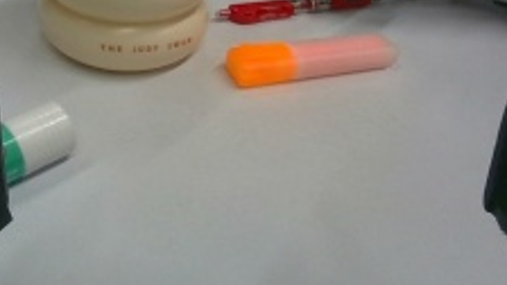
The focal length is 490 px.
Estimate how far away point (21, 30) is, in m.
0.309
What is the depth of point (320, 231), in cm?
21.2
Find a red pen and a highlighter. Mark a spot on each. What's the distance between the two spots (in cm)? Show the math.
Red pen: at (256, 10), depth: about 35.2 cm
Highlighter: at (275, 62), depth: about 28.9 cm
Offset in the image plane: about 4.2 cm
Depth offset = 35.2 - 28.9 = 6.3 cm
Straight-line distance = sqrt(offset in the image plane^2 + depth offset^2) = sqrt(4.2^2 + 6.3^2) = 7.6 cm
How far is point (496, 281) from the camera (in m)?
0.203
